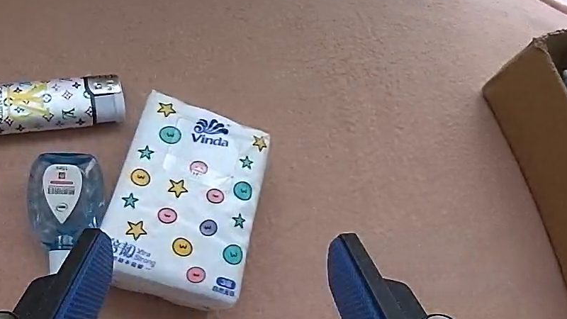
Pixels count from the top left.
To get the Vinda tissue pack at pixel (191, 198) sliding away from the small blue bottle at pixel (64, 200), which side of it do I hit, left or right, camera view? left
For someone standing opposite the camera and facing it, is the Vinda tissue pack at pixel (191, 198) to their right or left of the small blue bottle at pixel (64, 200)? left
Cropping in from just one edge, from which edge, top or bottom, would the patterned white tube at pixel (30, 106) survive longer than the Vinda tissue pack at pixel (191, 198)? bottom
